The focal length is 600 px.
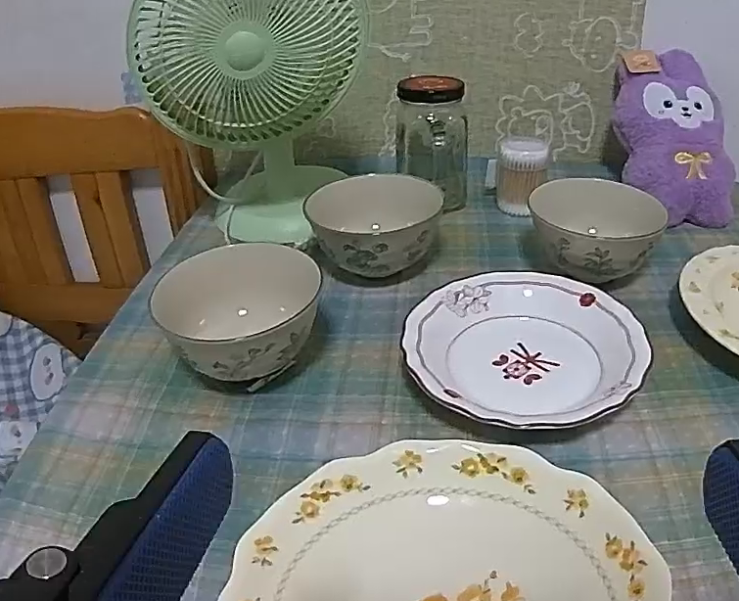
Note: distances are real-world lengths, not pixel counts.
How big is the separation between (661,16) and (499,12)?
20.6 centimetres

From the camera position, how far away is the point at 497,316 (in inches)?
19.00

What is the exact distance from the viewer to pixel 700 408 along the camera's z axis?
38.2cm

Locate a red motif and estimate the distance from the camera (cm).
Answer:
(525, 358), 44.1 cm

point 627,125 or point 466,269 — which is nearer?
point 466,269

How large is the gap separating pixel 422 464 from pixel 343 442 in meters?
0.075

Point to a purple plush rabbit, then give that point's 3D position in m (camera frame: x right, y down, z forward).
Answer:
(674,138), at (0.334, -0.179, 0.587)

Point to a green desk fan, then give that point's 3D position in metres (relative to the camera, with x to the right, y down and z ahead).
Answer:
(249, 74), at (-0.109, -0.192, 0.490)

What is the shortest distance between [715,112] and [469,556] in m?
0.584

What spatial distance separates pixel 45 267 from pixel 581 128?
872 millimetres

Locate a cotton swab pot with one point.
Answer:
[522,177]

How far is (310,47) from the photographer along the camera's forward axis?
489 millimetres

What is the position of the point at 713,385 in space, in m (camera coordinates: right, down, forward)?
(0.257, 0.068, 0.401)

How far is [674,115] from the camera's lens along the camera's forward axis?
590 millimetres

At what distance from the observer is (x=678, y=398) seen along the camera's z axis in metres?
0.394

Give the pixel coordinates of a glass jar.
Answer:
(433, 142)

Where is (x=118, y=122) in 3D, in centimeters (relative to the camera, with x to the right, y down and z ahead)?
(-35.4, -23.6, 75.9)

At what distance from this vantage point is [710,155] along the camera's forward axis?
58.2cm

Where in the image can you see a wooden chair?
(1, 202)

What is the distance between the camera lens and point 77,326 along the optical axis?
0.991 metres

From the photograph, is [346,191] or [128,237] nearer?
[346,191]

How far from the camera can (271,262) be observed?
0.469 m

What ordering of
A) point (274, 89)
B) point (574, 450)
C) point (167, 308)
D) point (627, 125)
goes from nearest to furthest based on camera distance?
point (574, 450) < point (167, 308) < point (274, 89) < point (627, 125)
